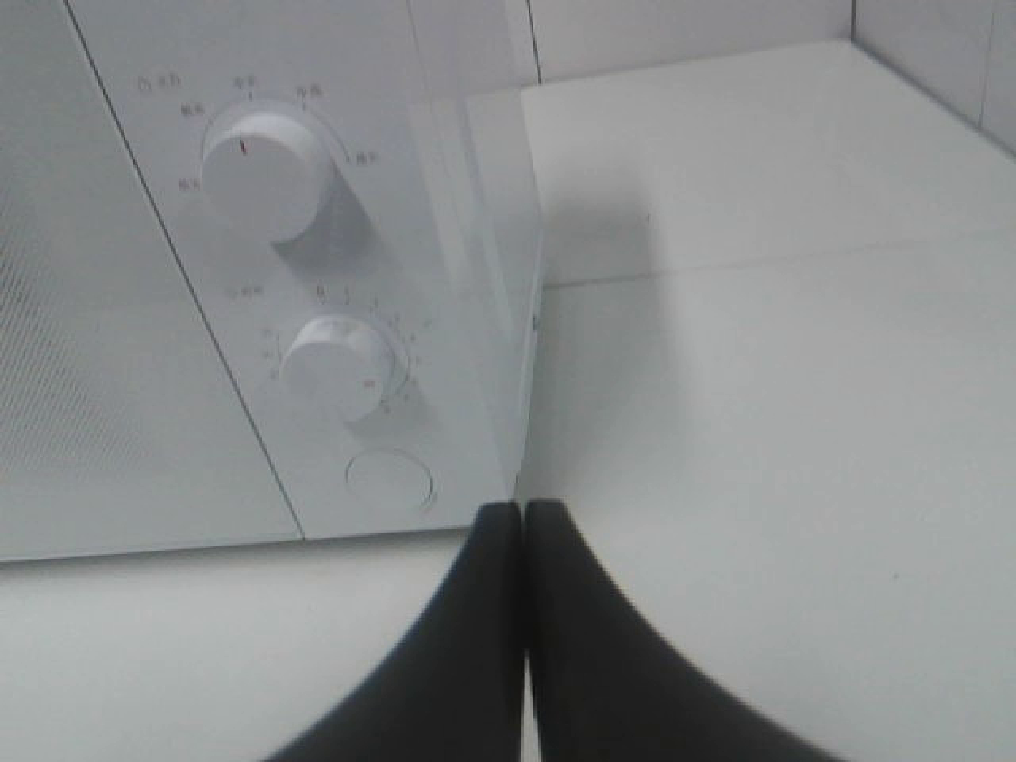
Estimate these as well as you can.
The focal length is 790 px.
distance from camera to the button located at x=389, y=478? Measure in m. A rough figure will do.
0.32 meters
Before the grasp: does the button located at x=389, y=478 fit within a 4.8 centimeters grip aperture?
yes
